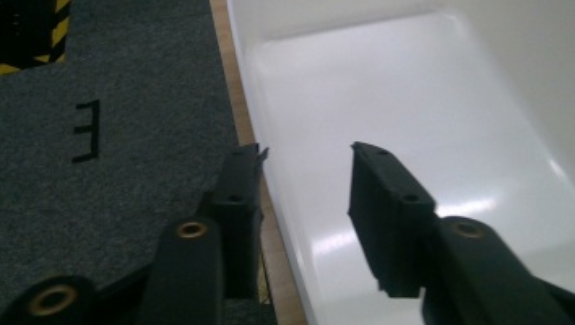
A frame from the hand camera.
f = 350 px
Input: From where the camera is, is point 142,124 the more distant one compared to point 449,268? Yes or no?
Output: Yes
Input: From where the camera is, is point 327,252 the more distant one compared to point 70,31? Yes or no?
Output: No
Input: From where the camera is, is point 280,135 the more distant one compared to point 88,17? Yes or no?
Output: No
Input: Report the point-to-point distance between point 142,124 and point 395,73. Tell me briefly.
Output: approx 0.855 m
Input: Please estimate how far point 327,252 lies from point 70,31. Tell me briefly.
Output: Best guess: 1.281 m.
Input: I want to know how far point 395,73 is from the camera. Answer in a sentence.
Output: It's 0.275 m away.
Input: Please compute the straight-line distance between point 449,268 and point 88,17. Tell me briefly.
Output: About 1.404 m apart.
